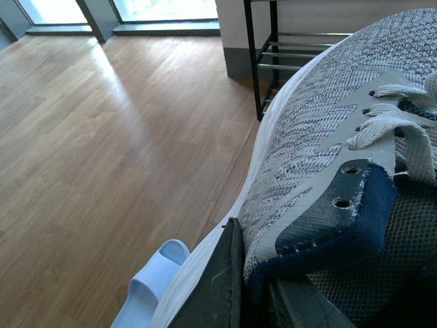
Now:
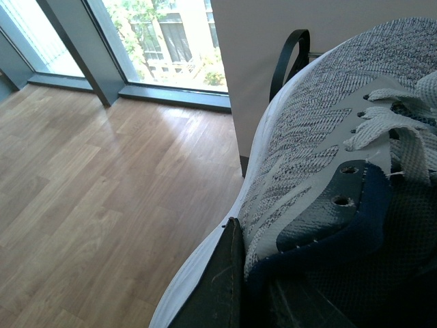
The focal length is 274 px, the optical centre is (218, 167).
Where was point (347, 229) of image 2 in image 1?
on the gripper
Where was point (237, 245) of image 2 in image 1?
on the gripper
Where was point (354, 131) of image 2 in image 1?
moved
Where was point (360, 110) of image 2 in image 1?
moved
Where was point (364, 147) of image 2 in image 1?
moved
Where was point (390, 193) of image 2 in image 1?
on the gripper
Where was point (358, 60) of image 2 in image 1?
moved
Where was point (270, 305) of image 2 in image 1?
on the gripper
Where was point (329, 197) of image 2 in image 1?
on the gripper
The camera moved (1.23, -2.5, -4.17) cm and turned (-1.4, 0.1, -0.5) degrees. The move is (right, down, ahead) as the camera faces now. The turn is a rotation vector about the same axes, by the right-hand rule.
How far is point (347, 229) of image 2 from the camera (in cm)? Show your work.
Match in image 1: it moves with the camera, so can't triangulate
Estimated depth ≈ 6.5 cm
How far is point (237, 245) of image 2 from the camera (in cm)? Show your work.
Match in image 1: it moves with the camera, so can't triangulate
Estimated depth ≈ 8.0 cm
